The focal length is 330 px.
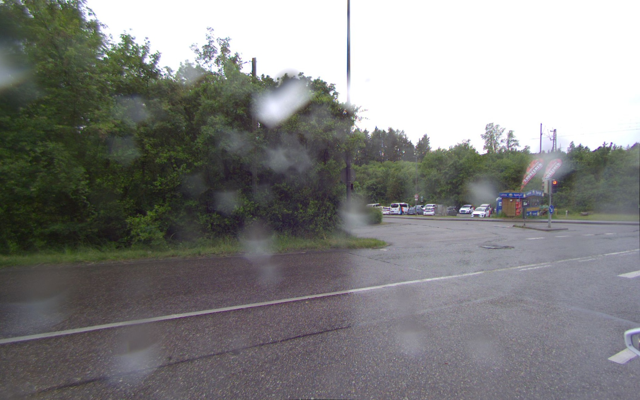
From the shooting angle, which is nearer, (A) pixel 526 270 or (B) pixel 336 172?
(A) pixel 526 270

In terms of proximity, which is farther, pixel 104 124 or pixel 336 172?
pixel 336 172

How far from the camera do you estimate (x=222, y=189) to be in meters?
10.3

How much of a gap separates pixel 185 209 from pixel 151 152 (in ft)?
7.62

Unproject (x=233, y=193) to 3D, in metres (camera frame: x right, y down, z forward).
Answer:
(-2.91, -0.28, 10.69)

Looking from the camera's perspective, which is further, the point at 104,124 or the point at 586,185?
the point at 586,185

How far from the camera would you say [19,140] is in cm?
778

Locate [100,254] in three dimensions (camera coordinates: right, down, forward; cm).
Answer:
(-503, 114, 745)

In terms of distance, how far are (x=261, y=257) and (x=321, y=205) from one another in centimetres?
278

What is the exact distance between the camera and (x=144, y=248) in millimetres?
8632

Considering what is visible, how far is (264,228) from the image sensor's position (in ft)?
35.6

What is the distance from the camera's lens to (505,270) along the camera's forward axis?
287 inches

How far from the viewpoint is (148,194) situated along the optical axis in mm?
10471

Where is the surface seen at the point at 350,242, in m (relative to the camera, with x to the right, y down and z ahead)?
(0.96, 1.29, 11.01)

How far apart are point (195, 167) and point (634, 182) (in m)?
63.7

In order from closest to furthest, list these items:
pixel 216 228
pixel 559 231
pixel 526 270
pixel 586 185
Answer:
pixel 526 270 → pixel 216 228 → pixel 559 231 → pixel 586 185

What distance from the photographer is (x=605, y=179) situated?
4962cm

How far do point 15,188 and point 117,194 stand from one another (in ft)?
7.13

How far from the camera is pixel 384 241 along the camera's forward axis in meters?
12.6

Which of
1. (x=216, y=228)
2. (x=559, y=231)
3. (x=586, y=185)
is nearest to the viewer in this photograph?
(x=216, y=228)

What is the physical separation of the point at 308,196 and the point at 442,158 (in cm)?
6781

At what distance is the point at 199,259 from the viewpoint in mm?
9163

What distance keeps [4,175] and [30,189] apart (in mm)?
2488
